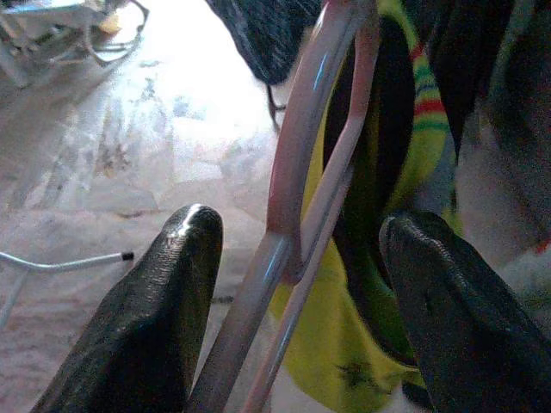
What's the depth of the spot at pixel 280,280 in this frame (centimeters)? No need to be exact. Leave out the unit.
10
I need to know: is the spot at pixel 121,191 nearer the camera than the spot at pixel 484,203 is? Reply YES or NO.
NO
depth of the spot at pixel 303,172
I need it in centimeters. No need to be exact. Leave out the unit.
9
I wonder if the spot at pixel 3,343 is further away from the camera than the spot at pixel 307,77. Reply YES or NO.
YES
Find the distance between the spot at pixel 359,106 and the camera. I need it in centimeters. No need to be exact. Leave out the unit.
15
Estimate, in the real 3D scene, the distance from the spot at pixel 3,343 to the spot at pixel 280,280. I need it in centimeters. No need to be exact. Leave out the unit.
108
